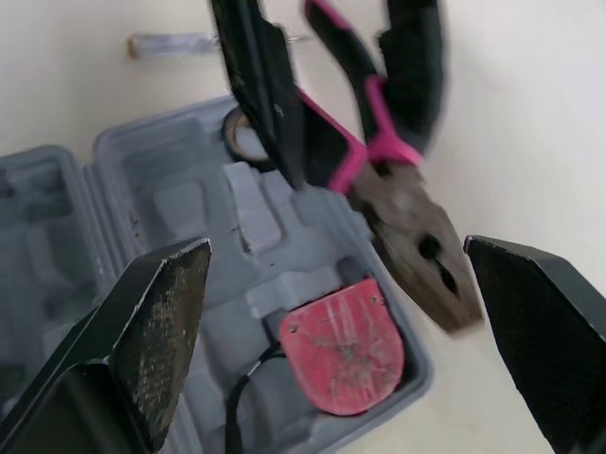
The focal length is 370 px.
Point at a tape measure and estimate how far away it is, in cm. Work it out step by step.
Pixel: (344, 345)
Edges: (321, 298), (369, 408)
Size in pixels = √((369 - 321)² + (408 - 298)²) = 120 px
True size ≈ 5.7 cm
Depth = focal length × true size / size in pixels = 370 × 5.7 / 120 = 17.6 cm
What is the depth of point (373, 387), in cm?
18.0
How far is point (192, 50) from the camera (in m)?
0.26
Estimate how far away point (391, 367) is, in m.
0.18
